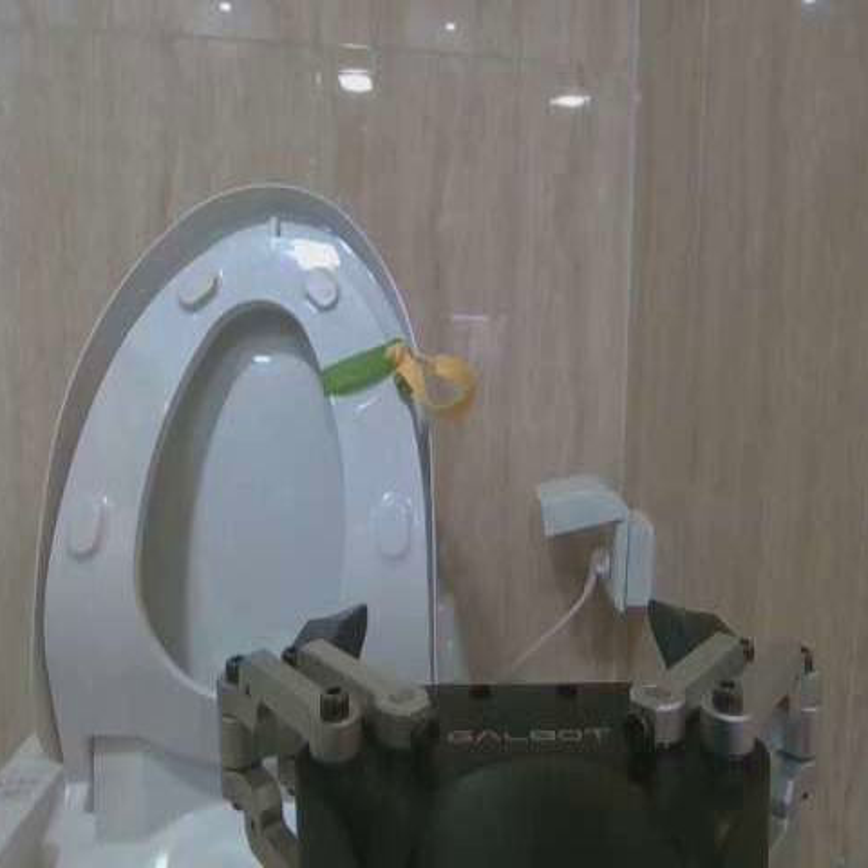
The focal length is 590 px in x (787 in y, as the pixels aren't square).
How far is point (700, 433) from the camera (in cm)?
70.3
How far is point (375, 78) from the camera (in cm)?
91.7
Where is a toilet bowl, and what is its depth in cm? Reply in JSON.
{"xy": [232, 505], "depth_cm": 65.6}
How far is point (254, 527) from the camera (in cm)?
65.8
